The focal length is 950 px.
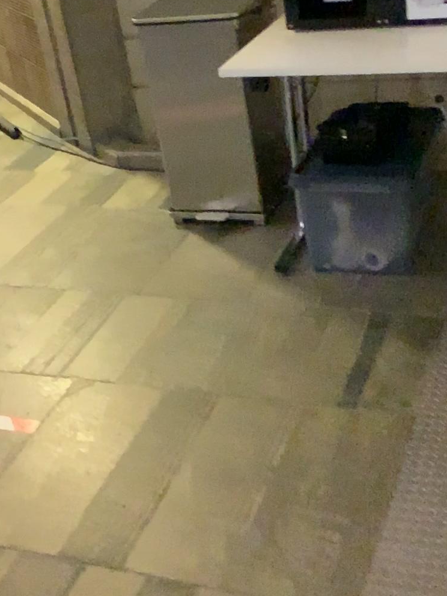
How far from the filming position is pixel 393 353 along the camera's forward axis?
2.58m

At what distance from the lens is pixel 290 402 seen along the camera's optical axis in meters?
2.47

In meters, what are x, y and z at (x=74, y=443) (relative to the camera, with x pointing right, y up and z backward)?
(-0.38, -0.36, -2.45)

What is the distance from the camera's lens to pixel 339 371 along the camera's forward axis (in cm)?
255

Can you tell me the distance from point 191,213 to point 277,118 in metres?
0.53

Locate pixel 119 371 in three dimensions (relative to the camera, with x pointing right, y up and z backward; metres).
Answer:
(-0.29, -0.20, -2.69)

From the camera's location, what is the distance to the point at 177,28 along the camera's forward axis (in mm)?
3124

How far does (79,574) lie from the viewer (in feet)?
6.74

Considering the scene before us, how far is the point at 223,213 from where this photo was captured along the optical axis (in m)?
3.41

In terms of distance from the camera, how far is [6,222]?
12.1 ft

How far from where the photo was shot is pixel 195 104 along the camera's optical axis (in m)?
3.23

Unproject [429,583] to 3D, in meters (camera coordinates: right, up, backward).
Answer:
(0.39, -0.54, -1.88)

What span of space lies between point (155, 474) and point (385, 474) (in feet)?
1.76

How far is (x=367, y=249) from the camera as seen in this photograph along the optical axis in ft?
9.53
